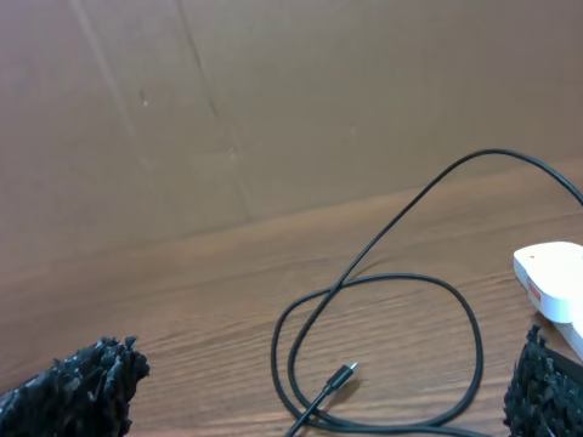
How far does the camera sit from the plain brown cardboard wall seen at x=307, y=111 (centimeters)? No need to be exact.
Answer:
roughly 58 cm
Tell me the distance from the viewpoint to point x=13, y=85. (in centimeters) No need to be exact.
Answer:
roughly 62 cm
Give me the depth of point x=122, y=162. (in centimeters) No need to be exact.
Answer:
roughly 65 cm
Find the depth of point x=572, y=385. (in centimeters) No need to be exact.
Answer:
roughly 7 cm
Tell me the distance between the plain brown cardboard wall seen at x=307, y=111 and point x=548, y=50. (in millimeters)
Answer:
roughly 344 mm
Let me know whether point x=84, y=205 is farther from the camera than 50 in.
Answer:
no
